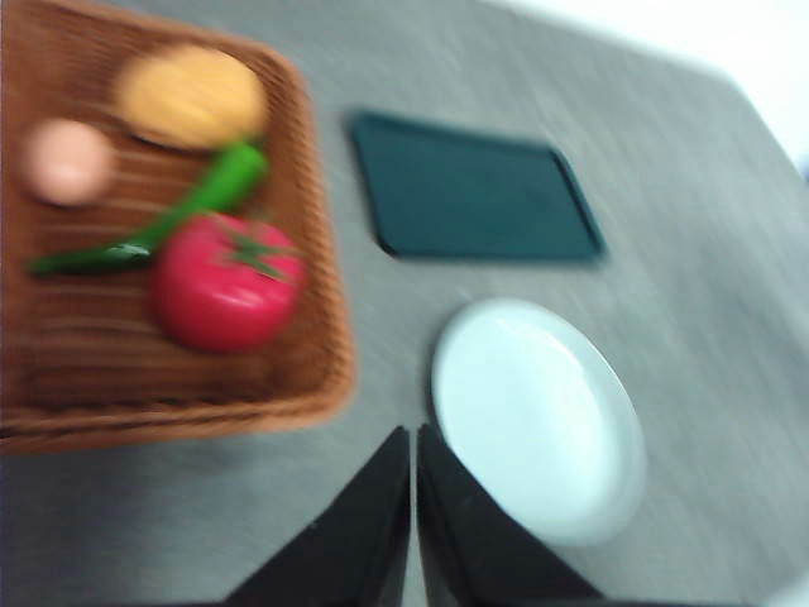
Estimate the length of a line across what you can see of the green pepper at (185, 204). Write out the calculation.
Real span ≈ 14.5 cm
Edges: (70, 272), (265, 159)
Apparent span = √((265 − 70)² + (272 − 159)²) = 225 px
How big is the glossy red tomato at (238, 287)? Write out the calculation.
Real span ≈ 7.5 cm
Edges: (155, 271), (296, 299)
Apparent span = √((296 − 155)² + (299 − 271)²) = 144 px
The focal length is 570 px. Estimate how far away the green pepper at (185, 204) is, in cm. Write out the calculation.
Distance from the camera = focal length × real span ÷ apparent span = 570 × 14.5 ÷ 225 = 36.7 cm
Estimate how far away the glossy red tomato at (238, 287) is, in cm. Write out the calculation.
Distance from the camera = focal length × real span ÷ apparent span = 570 × 7.5 ÷ 144 = 29.7 cm
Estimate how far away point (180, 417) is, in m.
0.27
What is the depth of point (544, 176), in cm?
62.6
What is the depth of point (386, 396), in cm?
40.2
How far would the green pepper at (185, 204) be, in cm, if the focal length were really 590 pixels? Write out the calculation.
Distance from the camera = focal length × real span ÷ apparent span = 590 × 14.5 ÷ 225 = 38.0 cm
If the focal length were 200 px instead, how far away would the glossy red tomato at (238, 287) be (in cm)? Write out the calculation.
Distance from the camera = focal length × real span ÷ apparent span = 200 × 7.5 ÷ 144 = 10.4 cm
